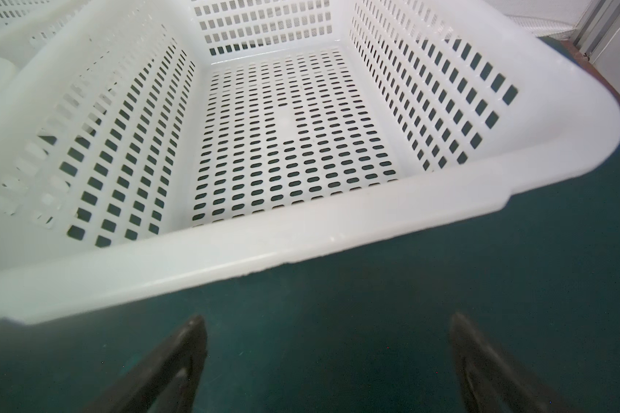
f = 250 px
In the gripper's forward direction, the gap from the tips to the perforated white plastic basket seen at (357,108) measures 7.9 in.
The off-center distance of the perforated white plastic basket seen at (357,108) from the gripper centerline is 1.4 in right.
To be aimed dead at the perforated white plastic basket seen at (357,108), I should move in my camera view up.
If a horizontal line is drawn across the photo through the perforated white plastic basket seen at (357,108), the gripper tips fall below it.
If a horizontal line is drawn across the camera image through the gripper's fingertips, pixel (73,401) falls below it.
